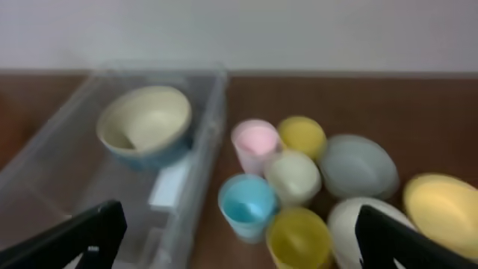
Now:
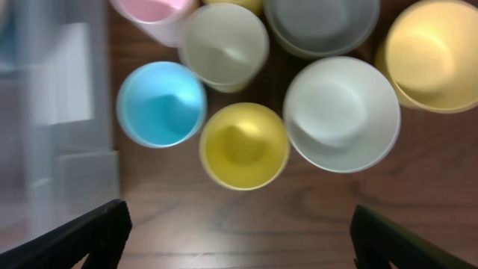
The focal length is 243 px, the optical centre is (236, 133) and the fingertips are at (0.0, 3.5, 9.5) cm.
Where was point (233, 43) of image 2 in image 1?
[295, 180]
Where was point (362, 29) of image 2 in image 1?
[384, 184]
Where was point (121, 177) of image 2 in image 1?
[191, 257]
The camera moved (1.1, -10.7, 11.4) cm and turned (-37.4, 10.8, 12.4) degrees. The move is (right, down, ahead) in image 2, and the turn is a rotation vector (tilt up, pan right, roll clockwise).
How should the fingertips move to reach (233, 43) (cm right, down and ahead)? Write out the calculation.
Same point in image 1: (295, 180)
Lens distortion: small
With the camera's turn undone = (295, 180) rotated by (37.4, -10.8, -12.4) degrees = (241, 4)
Shift in y = 4 - 43 = -39 px
Pixels from centre = 4 - 133 = -129 px
Depth = (focal length × move down - pixels from centre × move ahead) / shift = (243 × (-10.7) - (-129) × 11.4) / (-39) = (-2600.1 - (-1470.6)) / (-39) = -1129.5 / (-39) = 29.0 cm
Right of the camera = (x - centre x) × depth / focal length = (233 - 236) × 29.0 / 243 = -0.4 cm
Down from the camera = (y - centre y) × depth / focal length = (43 - 133) × 29.0 / 243 = -10.7 cm
Offset = (right, down, depth) - fingertips = (-0.4, -10.7, 29.0) - (0.0, 3.5, 9.5) = (-0.4, -14.2, 19.5) cm
If I closed now, would that point be between the fingertips? no
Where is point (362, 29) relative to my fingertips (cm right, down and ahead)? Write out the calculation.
Same point in image 1: (384, 184)
Lens distortion: small
With the camera's turn undone = (384, 184) rotated by (37.4, -10.8, -12.4) degrees = (329, -10)
Shift in y = -10 - 29 = -39 px
Pixels from centre = -10 - 133 = -143 px
Depth = (focal length × move down - pixels from centre × move ahead) / shift = (243 × (-10.7) - (-143) × 11.4) / (-39) = (-2600.1 - (-1630.2)) / (-39) = -969.9 / (-39) = 24.9 cm
Right of the camera ≈ 13.0 cm
Down from the camera ≈ -10.8 cm
Offset = (right, down, depth) - fingertips = (13.0, -10.8, 24.9) - (0.0, 3.5, 9.5) = (13.0, -14.3, 15.4) cm
If I closed now, would that point be between the fingertips? no
